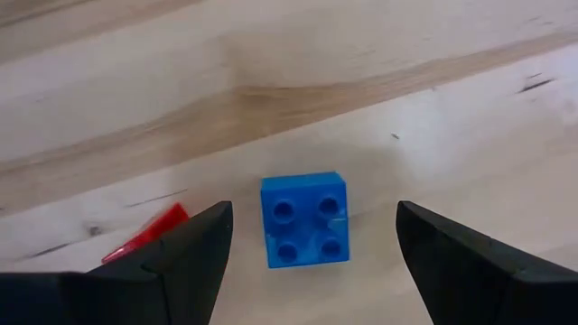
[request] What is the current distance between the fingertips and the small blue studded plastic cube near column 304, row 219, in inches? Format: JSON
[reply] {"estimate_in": 0.2}
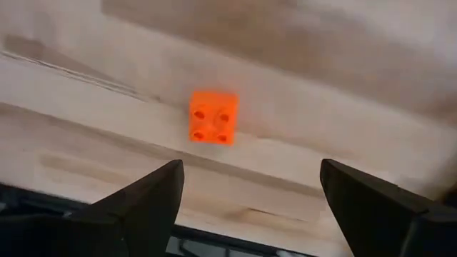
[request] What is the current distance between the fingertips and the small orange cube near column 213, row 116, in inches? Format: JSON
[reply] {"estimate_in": 2.0}
